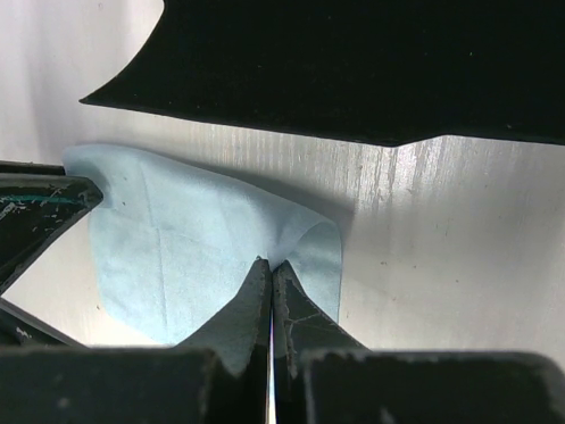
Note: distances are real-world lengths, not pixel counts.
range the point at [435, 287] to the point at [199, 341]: 0.084 m.
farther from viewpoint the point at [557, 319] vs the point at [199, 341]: The point at [557, 319].
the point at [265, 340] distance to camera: 0.083 m.
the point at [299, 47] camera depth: 0.132 m.
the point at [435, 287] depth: 0.137 m.
